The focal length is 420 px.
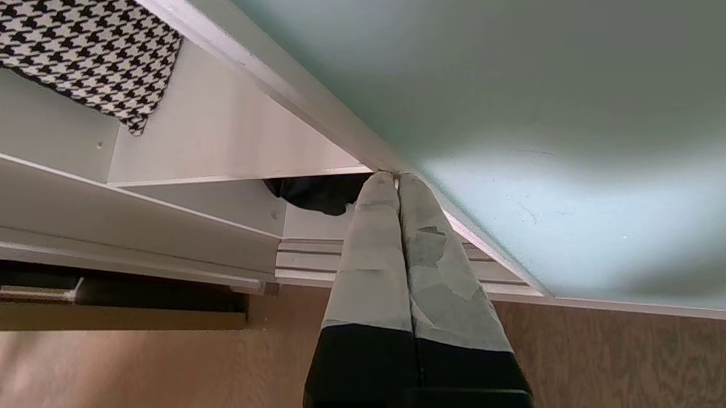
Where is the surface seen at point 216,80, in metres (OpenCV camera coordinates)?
(-0.204, -0.173, 0.583)

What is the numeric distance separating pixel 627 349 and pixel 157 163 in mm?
860

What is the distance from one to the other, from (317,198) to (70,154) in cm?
47.3

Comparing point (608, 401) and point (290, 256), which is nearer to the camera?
point (608, 401)

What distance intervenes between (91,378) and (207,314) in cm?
66.8

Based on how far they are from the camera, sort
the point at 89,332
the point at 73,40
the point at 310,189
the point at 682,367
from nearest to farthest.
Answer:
the point at 73,40, the point at 682,367, the point at 310,189, the point at 89,332

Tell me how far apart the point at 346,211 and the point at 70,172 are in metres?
0.549

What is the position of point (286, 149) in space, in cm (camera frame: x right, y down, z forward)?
(-9.1, -6.5, 50.0)

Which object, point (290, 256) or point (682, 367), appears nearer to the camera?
point (682, 367)

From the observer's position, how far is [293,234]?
1044mm

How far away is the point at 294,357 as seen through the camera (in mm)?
1044

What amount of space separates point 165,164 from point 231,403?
75.7cm

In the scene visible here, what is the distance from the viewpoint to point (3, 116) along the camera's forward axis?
0.534 meters

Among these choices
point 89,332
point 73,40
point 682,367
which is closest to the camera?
point 73,40

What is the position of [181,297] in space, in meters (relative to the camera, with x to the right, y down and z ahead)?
(-0.434, 0.224, 0.996)

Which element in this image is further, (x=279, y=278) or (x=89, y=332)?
(x=89, y=332)

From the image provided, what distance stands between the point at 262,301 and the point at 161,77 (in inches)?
26.77

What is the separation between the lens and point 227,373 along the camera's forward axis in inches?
43.80

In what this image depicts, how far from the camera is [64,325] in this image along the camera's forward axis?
2.313 ft

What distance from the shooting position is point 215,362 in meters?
1.137

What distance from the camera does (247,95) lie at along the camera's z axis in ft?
1.798

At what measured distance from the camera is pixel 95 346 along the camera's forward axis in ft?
4.446

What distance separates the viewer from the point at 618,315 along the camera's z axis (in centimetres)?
78.4
